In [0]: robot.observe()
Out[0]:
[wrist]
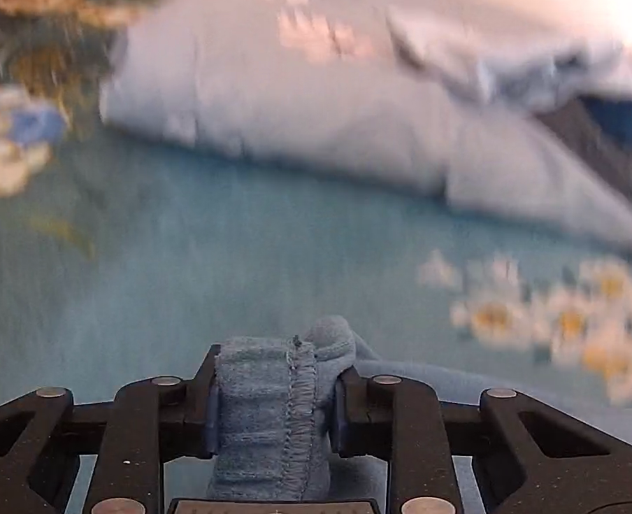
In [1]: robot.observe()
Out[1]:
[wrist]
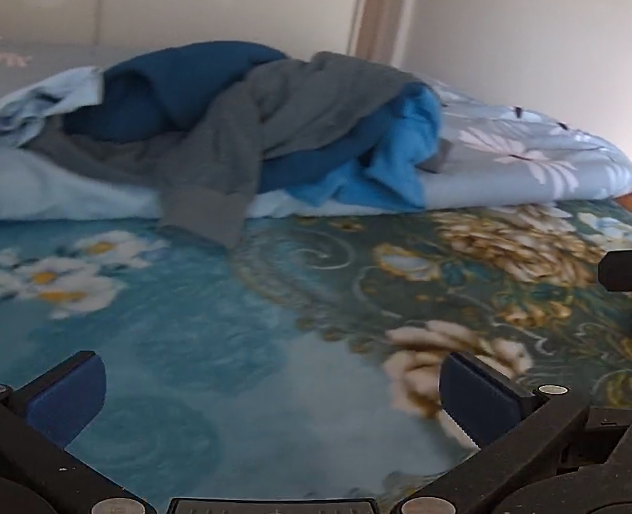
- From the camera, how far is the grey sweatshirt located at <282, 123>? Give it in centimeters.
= 59.0
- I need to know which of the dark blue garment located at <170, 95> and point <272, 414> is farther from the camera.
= dark blue garment located at <170, 95>
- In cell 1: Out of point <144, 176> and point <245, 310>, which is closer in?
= point <245, 310>
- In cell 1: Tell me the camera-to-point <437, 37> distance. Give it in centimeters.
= 320.6
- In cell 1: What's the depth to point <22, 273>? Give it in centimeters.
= 44.5
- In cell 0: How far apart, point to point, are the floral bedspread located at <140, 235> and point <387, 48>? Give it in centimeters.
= 30.7
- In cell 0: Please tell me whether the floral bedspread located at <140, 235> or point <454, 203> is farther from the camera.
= point <454, 203>
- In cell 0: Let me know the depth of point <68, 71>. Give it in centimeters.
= 44.3
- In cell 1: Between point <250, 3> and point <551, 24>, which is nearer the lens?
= point <250, 3>
